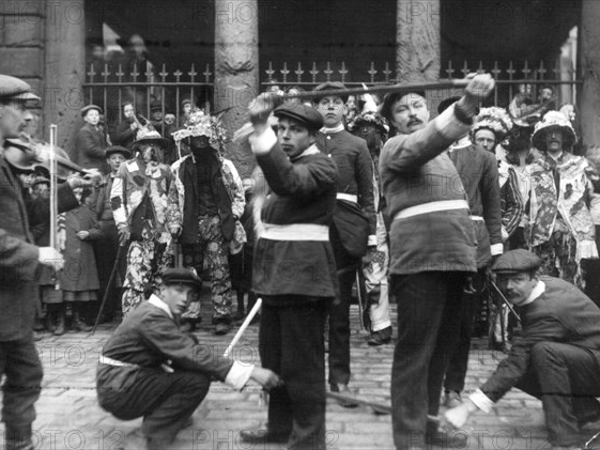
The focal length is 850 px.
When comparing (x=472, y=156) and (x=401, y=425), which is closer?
(x=401, y=425)

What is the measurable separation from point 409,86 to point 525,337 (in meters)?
1.79

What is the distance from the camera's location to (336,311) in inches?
240

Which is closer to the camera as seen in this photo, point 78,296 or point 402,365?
point 402,365

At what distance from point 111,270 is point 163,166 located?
139cm

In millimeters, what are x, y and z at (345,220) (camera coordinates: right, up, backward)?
(335, 31, -6173)

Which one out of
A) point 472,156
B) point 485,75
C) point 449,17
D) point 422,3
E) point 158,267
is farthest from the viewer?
point 449,17

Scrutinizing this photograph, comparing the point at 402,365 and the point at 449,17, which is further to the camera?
the point at 449,17

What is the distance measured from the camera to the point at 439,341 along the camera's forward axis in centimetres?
493

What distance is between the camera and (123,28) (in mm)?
16802

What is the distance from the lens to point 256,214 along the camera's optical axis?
6.14m

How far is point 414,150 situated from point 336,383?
89.9 inches

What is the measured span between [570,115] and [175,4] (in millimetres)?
9361

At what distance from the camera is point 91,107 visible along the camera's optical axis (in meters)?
10.1

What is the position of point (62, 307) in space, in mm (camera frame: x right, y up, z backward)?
(-2435, -845, -8695)

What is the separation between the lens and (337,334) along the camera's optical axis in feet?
20.0

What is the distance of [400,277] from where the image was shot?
187 inches

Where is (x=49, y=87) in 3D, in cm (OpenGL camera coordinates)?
(-321, 177, -1087)

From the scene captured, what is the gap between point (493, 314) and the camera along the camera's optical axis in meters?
7.61

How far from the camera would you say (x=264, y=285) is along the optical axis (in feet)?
15.9

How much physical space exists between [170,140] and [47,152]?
5295mm

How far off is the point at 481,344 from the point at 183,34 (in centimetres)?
1080

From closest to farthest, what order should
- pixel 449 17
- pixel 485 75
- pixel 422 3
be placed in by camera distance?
pixel 485 75
pixel 422 3
pixel 449 17
